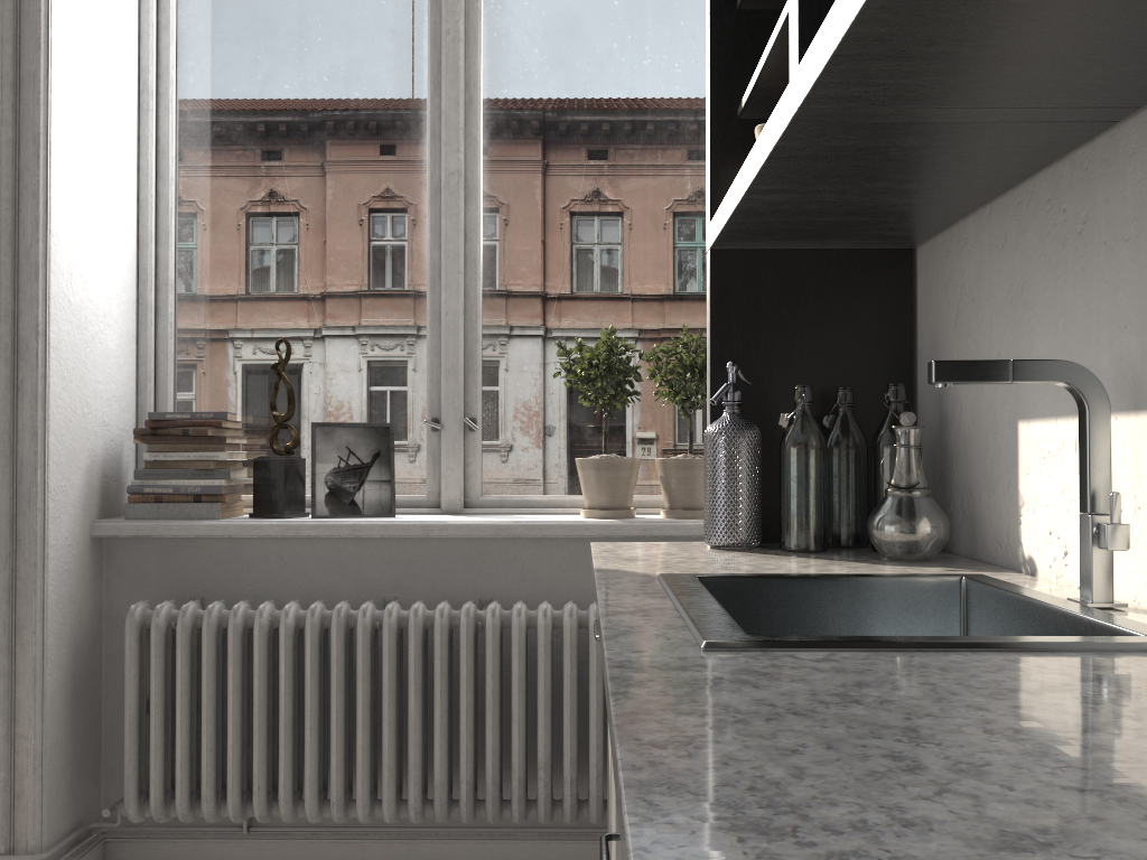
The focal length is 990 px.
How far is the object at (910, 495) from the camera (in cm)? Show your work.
Endpoints: (909, 426), (909, 560)
Physical size: about 22.3 cm
Size in the image = 560 - 426 = 134 px
Depth = focal length * physical size / size in the image = 990 * 22.3 / 134 = 164.8 cm
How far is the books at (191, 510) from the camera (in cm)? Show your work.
Endpoints: (124, 512), (243, 509)
Physical size: about 32.1 cm
Size in the image = sqrt((243 - 124)^2 + (512 - 509)^2) = 119 px
Depth = focal length * physical size / size in the image = 990 * 32.1 / 119 = 267.1 cm
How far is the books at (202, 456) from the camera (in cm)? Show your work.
Endpoints: (143, 456), (247, 455)
Physical size: about 28.2 cm
Size in the image = sqrt((247 - 143)^2 + (456 - 455)^2) = 104 px
Depth = focal length * physical size / size in the image = 990 * 28.2 / 104 = 268.4 cm
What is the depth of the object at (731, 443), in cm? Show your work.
Endpoints: (733, 361), (731, 548)
Physical size: about 35.3 cm
Size in the image = sqrt((733 - 731)^2 + (548 - 361)^2) = 187 px
Depth = focal length * physical size / size in the image = 990 * 35.3 / 187 = 186.9 cm
